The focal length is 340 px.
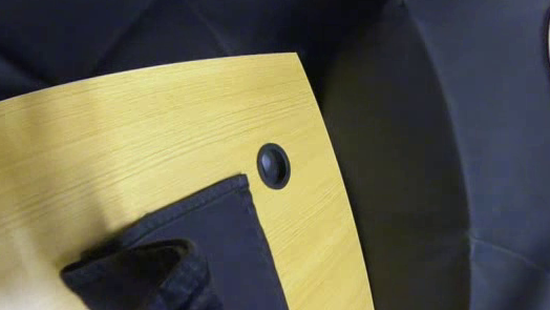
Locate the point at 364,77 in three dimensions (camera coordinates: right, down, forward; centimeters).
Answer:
(11.6, -11.7, 41.6)

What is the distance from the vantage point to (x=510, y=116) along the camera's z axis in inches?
12.39

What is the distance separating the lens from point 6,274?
0.511ft

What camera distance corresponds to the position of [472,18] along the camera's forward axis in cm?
30.6

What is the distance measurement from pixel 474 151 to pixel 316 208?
220mm

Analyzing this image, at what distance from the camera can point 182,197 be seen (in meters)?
0.282

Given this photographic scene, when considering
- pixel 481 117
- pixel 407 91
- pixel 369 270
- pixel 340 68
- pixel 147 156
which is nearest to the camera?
pixel 147 156

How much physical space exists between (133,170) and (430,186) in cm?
34.5

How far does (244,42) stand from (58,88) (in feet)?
1.192

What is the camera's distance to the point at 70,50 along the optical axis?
537 mm

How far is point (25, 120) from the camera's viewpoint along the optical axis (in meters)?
0.193

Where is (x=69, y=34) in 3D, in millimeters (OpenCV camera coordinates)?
(-358, -271, 496)

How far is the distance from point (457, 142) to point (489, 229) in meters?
0.133

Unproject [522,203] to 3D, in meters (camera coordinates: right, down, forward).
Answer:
(0.306, 0.049, 0.327)

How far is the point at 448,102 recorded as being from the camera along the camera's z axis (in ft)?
1.150

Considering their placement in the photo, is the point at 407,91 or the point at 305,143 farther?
the point at 305,143

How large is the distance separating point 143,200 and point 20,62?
568mm

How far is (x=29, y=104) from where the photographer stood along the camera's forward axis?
198mm

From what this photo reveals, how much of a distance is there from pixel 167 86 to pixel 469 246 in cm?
41.8

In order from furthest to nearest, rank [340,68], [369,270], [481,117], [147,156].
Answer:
[369,270] > [340,68] > [481,117] > [147,156]

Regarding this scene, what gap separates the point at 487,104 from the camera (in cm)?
32.6

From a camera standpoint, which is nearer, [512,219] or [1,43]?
[512,219]

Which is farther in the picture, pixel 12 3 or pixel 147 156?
pixel 12 3
